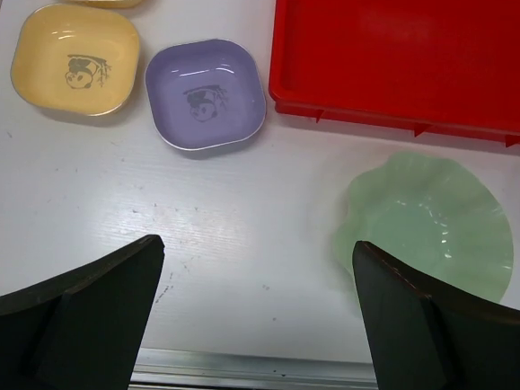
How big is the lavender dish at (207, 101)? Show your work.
True size ≈ 14.6 cm
Edge pixels: (151, 106), (261, 81)
Apparent size = sqrt((261 - 151)^2 + (106 - 81)^2) = 113 px
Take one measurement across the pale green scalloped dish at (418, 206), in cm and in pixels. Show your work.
True size ≈ 20.7 cm
Edge pixels: (349, 206), (511, 238)
Apparent size = sqrt((511 - 349)^2 + (238 - 206)^2) = 165 px
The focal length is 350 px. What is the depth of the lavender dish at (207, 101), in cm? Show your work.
Depth = focal length * true size / apparent size = 350 * 14.6 / 113 = 45.2 cm
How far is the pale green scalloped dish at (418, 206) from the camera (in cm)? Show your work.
Depth = focal length * true size / apparent size = 350 * 20.7 / 165 = 43.9 cm
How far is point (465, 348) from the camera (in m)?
0.064
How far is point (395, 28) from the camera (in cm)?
52.8
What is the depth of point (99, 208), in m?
0.435
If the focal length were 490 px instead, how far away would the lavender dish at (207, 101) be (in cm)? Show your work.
Depth = focal length * true size / apparent size = 490 * 14.6 / 113 = 63.3 cm
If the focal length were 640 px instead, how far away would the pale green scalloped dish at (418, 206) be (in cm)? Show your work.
Depth = focal length * true size / apparent size = 640 * 20.7 / 165 = 80.3 cm
